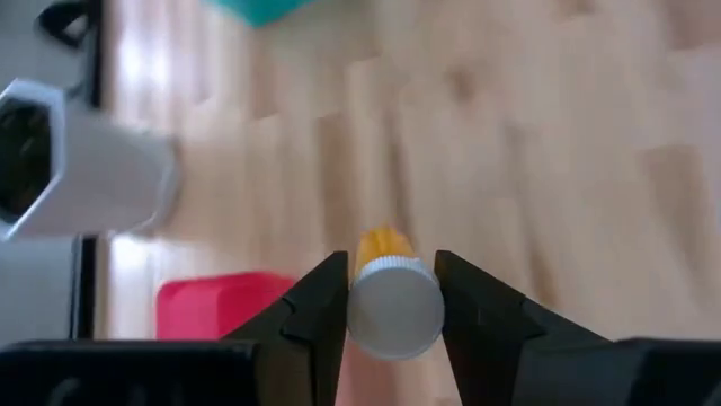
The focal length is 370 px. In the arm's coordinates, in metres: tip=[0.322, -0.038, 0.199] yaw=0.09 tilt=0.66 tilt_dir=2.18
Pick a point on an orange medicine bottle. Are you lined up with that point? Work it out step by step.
Orange medicine bottle: at (393, 307)
Where the gripper would land if lowered vertically: (396, 269)
Gap right in the picture: about 0.004 m
Gap up in the picture: about -0.009 m
Picture right, in the arm's axes = (cos(yaw), sin(yaw)) = (cos(0.09), sin(0.09)) = (0.996, 0.090)
Picture up, in the arm's axes = (-sin(yaw), cos(yaw)) = (-0.090, 0.996)
Move = gap right * picture right + gap up * picture up = 0.004 * (0.996, 0.090) + (-0.009) * (-0.090, 0.996) = (0.005, -0.009) m
Goal = tip + move = (0.322, -0.038) + (0.005, -0.009) = (0.327, -0.047) m
Distance to move = sqrt(0.005^2 + (-0.009)^2) = 0.010 m
Lined up (within 0.02 m)? 0.010 < 0.02, so yes
